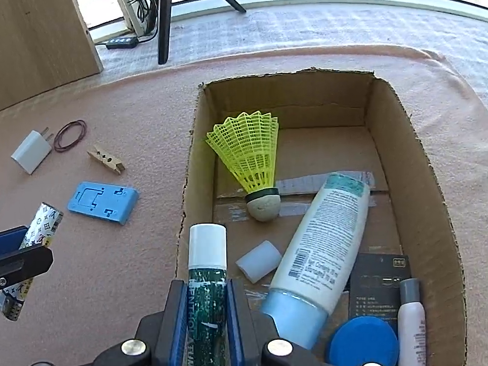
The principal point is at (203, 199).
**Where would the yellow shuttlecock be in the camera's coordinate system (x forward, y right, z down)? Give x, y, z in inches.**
(9.0, 1.2, -2.0)

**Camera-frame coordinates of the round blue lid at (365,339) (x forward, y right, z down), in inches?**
(6.4, 4.0, 3.2)

